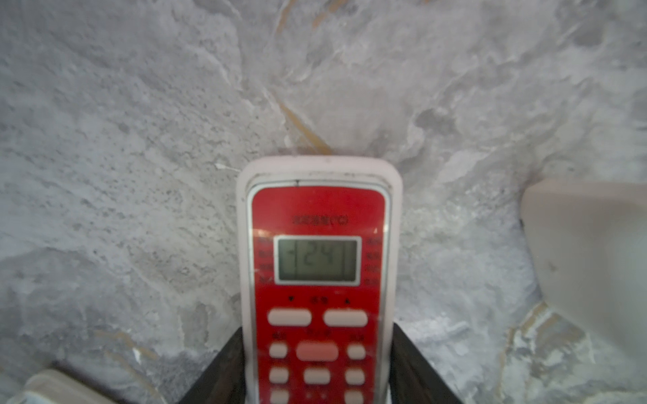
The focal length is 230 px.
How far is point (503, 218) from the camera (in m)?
0.088
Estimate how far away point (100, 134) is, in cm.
8.5
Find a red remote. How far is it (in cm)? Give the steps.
Location: (318, 244)
Endpoints: (241, 280), (395, 280)
Apparent size = 395 - 241 = 154 px
Actual size: about 5.1 cm
Depth = focal length * actual size / apparent size = 230 * 5.1 / 154 = 7.6 cm
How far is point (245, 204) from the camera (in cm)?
7.0
